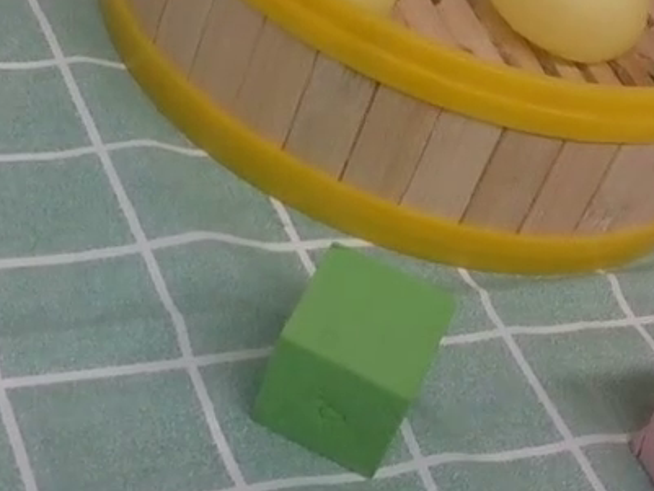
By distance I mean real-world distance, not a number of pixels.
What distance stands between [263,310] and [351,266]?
3.9cm

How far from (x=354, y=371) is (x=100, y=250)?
8.4 centimetres

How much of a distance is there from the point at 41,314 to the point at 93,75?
0.323 ft

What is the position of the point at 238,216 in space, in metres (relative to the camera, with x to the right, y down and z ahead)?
(-0.024, -0.008, 0.406)

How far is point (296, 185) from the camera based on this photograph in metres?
0.41

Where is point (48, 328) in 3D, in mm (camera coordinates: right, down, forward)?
(-67, 20, 353)

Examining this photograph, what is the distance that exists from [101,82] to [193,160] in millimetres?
38

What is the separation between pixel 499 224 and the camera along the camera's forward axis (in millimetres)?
415

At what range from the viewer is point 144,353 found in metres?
0.36

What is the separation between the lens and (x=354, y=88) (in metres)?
0.39

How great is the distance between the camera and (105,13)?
450 mm

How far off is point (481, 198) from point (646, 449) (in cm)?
8.1

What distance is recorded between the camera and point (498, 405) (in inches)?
15.22

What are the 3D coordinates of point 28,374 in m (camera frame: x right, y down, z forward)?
(-0.069, 0.030, 0.341)

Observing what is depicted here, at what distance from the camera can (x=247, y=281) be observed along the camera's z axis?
0.39m

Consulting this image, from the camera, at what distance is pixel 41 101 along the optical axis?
0.41 metres

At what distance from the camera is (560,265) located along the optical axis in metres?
0.43
